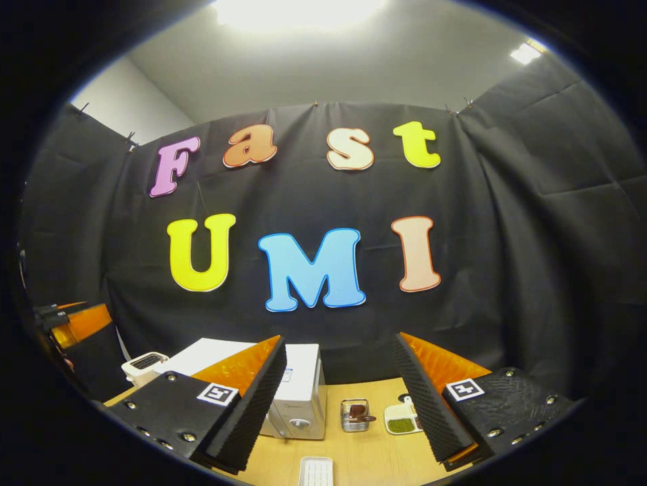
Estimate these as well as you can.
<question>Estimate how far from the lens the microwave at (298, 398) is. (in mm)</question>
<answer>Around 307 millimeters</answer>
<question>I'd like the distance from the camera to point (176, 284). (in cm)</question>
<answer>Around 66.3 centimeters</answer>
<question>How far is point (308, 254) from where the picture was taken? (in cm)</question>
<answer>Around 72.2 centimeters</answer>
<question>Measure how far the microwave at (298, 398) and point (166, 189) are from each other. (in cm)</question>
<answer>Around 93.8 centimeters</answer>
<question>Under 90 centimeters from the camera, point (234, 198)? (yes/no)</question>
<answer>Yes</answer>
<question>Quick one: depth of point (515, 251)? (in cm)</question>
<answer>Around 54.5 centimeters</answer>
